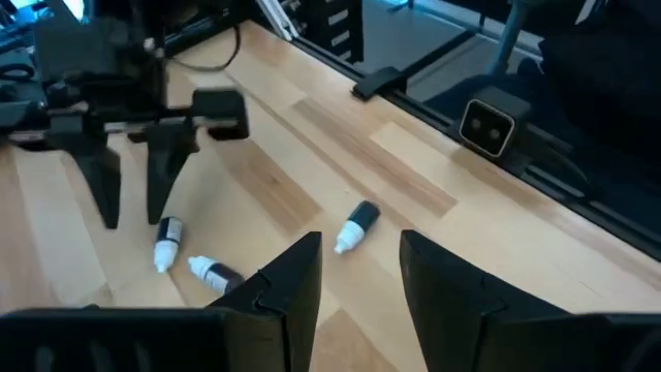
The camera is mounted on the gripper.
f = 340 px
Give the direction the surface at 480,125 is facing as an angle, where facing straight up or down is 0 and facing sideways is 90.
83 deg.
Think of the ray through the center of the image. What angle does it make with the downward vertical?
38 deg.
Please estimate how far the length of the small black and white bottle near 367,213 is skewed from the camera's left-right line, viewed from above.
55 deg.
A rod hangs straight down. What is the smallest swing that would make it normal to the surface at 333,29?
87 deg.
